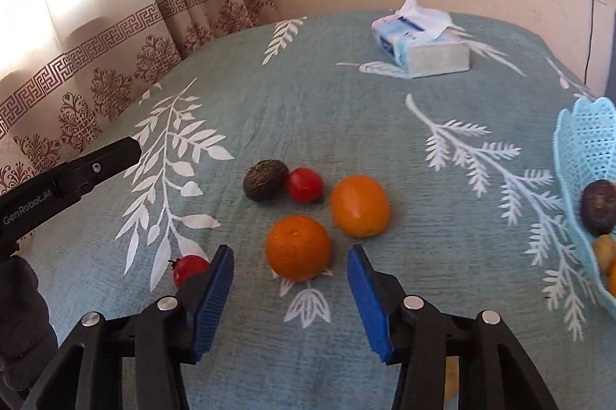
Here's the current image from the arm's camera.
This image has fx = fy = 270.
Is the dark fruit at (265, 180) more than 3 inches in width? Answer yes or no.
no
